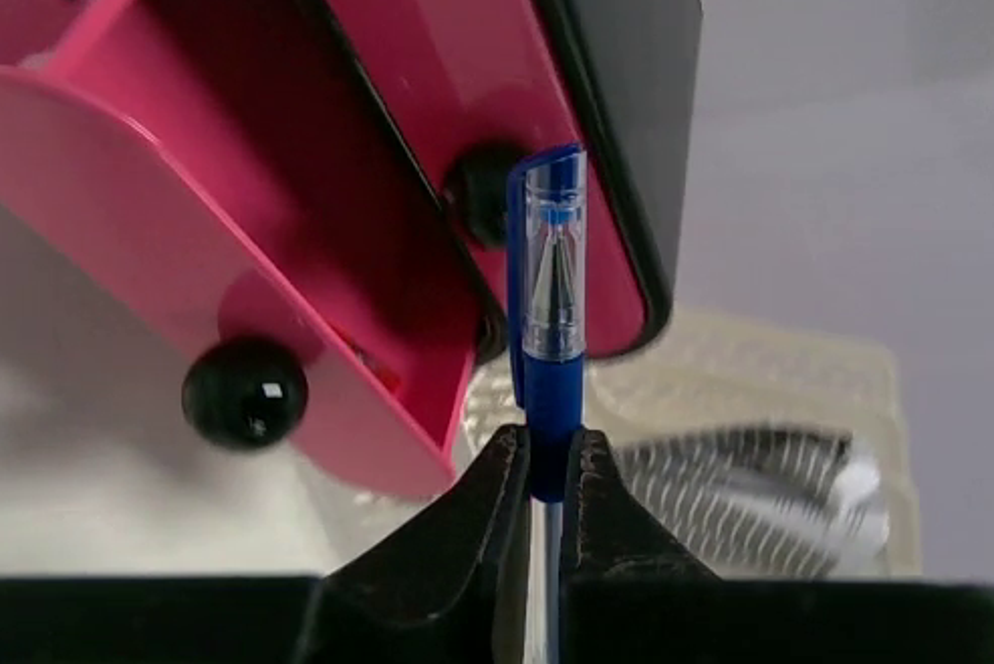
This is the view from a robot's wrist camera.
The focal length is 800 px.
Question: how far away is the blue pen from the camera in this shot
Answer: The depth of the blue pen is 0.123 m.

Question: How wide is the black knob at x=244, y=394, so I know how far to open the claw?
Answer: The breadth of the black knob at x=244, y=394 is about 0.029 m.

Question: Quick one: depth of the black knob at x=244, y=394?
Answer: From where the picture was taken, the black knob at x=244, y=394 is about 0.196 m away.

